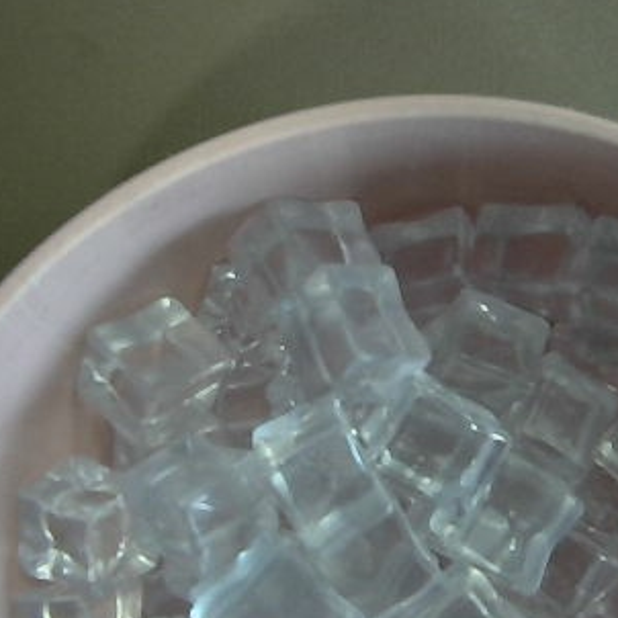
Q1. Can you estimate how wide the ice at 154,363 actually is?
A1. 0.026 meters.

